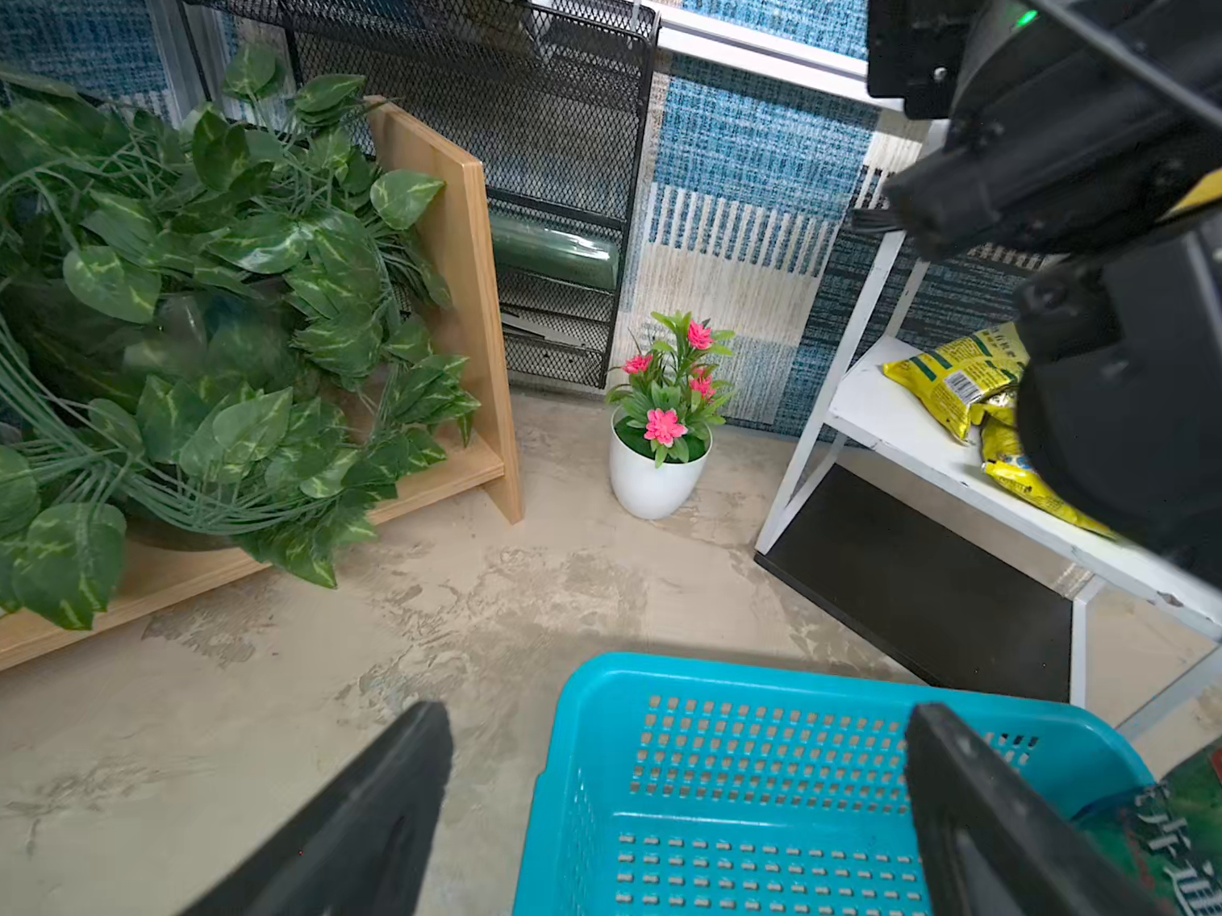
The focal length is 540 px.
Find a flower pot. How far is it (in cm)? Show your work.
Pixel: (652, 490)
Opposite edges: (609, 459), (697, 482)
Size in the image = √((697 − 609)² + (482 − 459)²) = 91 px
Physical size ≈ 8.6 cm
Distance from the camera = focal length × physical size / size in the image = 540 × 8.6 / 91 = 51.0 cm
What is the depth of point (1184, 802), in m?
0.250
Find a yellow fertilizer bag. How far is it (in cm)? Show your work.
Pixel: (969, 369)
Opposite edges: (924, 403), (991, 328)
Size in the image = √((991 − 924)² + (403 − 328)²) = 101 px
Physical size ≈ 8.7 cm
Distance from the camera = focal length × physical size / size in the image = 540 × 8.7 / 101 = 46.5 cm
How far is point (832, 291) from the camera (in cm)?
63.7
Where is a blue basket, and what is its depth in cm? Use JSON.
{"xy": [722, 796], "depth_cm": 33.3}
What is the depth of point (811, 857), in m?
0.332
